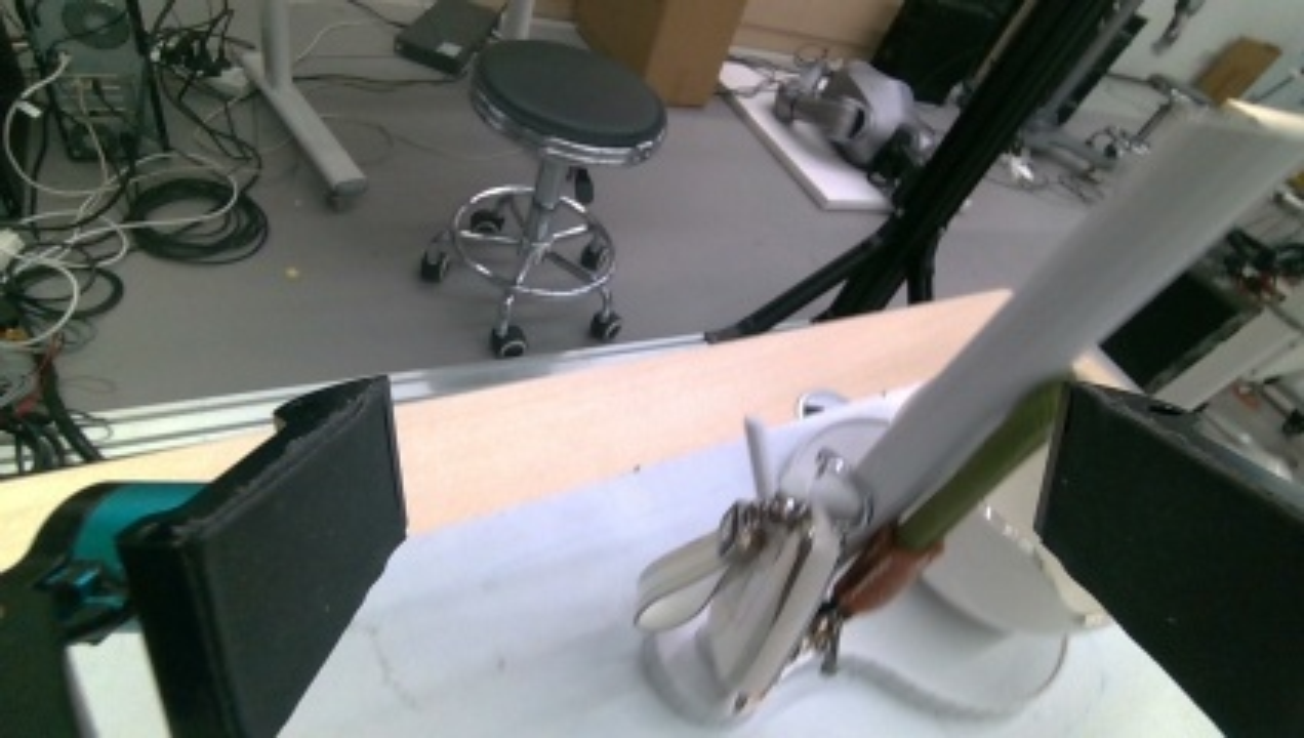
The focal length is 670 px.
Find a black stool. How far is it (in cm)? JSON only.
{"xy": [558, 99], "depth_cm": 100.8}
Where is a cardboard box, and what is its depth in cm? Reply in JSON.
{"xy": [668, 38], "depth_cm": 200.0}
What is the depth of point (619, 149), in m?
1.01
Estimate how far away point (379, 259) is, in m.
1.28
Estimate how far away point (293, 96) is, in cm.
142.6
